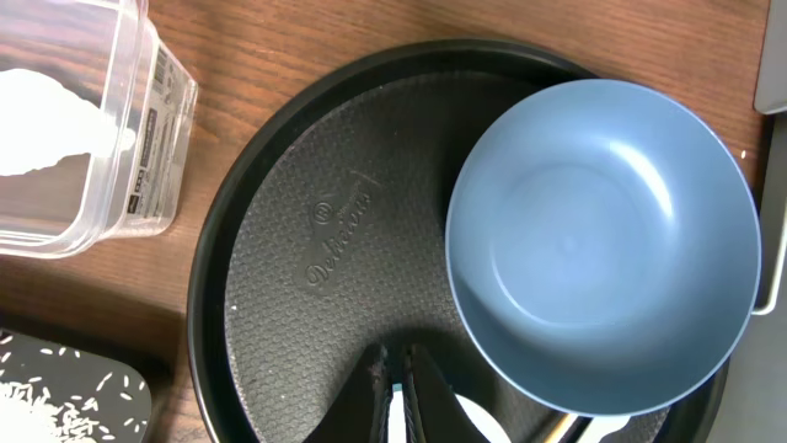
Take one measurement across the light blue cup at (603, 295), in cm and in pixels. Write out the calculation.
True size ≈ 19.9 cm
Edge pixels: (603, 80), (603, 415)
Size in the image = 415 − 80 = 335 px
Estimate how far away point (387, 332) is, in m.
0.269
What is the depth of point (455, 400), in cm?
6.9
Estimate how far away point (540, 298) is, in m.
0.279
